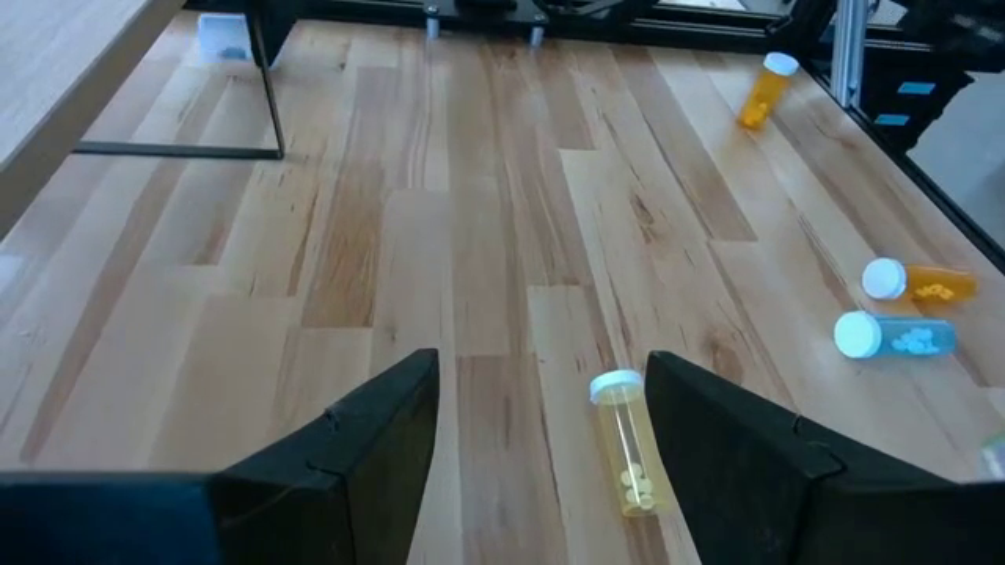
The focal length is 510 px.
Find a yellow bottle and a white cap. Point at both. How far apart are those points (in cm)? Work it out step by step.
Yellow bottle: at (779, 69), depth ≈ 41.9 cm
White cap: at (884, 275), depth ≈ 32.4 cm
Offset in the image plane ≈ 17.4 cm
Depth offset = 41.9 − 32.4 = 9.5 cm
Total distance = √(offset in the image plane² + depth offset²) = √(17.4² + 9.5²) = 19.8 cm
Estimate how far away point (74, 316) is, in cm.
25.7
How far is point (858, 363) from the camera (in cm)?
29.7
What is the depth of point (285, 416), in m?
0.24
